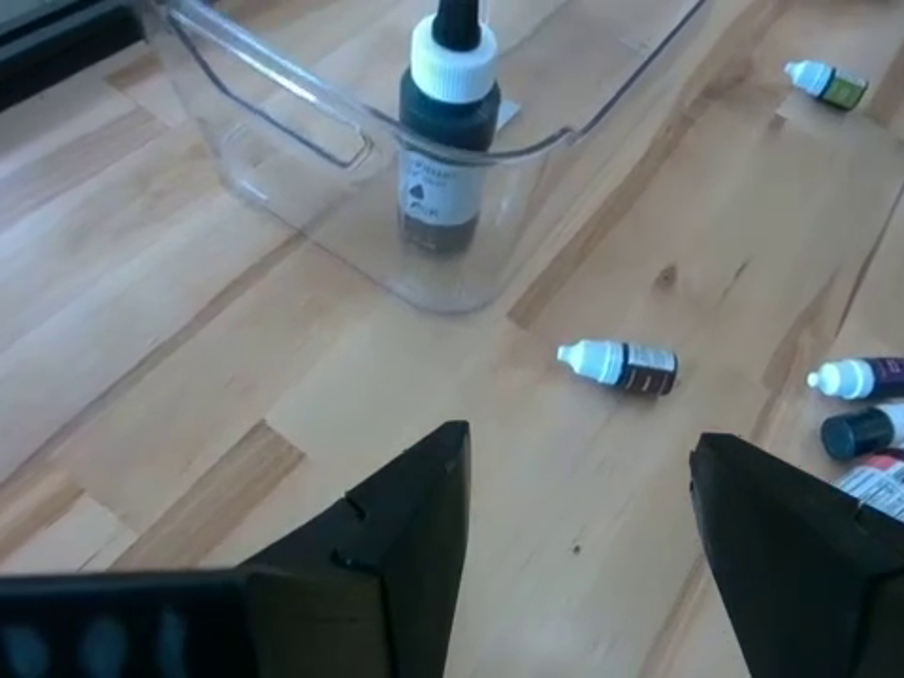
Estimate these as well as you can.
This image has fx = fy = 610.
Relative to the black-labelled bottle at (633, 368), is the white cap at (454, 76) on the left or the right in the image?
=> Left
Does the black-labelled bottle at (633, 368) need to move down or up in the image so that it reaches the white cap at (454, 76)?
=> Up
